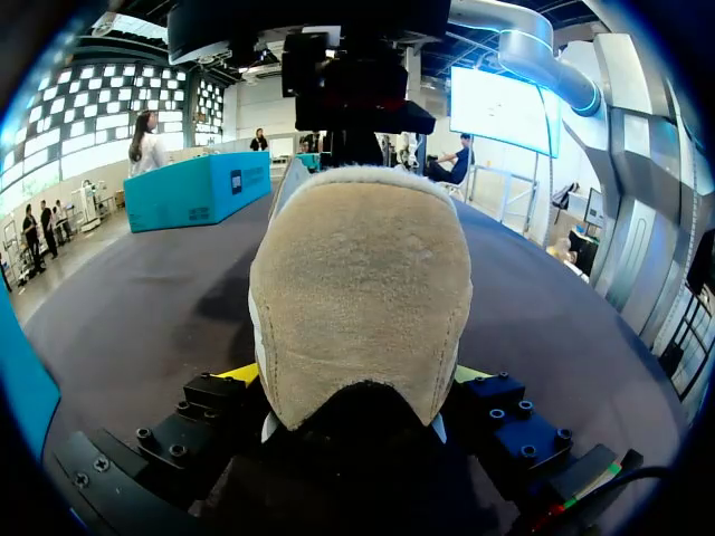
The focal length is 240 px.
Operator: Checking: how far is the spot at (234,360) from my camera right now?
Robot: I'd say 13.8 cm.
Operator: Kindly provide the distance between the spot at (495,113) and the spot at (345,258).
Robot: 216.3 cm
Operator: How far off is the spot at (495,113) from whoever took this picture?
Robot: 134.8 cm from the camera.
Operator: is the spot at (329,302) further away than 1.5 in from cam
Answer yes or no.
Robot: Yes.
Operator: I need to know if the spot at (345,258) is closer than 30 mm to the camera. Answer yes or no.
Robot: No.
